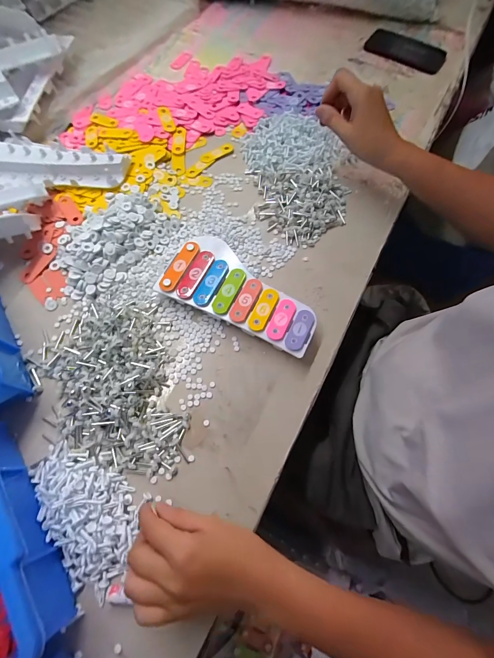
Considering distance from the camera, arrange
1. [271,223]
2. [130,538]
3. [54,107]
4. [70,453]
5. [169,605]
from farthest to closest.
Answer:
[54,107] → [271,223] → [70,453] → [130,538] → [169,605]

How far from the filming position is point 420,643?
0.28m

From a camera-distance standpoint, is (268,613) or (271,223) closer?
(268,613)

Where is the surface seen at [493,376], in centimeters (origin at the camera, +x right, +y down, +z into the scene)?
(21.9, 4.2, 27.9)

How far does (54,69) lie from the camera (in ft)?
1.84

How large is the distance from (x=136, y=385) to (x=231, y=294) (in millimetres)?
176

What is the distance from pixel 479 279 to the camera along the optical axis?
38.89 inches

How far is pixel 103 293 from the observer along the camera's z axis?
1.549ft

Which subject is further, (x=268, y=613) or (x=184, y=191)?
(x=184, y=191)

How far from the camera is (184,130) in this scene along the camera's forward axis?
0.59m

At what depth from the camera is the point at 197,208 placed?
53.2 centimetres

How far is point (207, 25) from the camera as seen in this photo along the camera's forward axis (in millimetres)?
684

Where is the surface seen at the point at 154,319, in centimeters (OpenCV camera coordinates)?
(-13.6, -1.4, 46.0)

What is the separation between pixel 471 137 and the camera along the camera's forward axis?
2.269 feet

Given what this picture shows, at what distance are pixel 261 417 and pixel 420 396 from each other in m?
0.19

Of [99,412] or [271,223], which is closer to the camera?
[99,412]

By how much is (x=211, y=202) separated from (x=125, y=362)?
30.4 centimetres

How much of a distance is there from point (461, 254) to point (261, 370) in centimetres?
87.8

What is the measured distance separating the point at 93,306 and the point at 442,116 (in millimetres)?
718

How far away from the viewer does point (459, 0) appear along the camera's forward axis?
0.71 m

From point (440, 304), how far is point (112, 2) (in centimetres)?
117.6

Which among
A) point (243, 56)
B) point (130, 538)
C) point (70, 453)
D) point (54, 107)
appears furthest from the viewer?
point (243, 56)

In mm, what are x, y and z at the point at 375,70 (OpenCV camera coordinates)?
(269, -540, 658)
